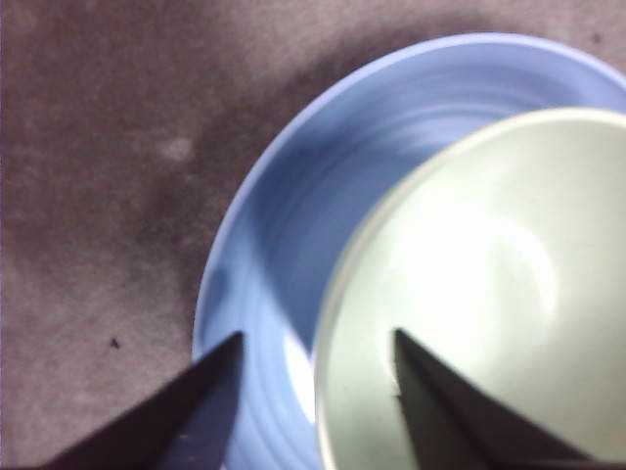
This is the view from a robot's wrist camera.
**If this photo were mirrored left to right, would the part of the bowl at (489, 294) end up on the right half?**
no

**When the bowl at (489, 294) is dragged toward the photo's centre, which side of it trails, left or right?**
right

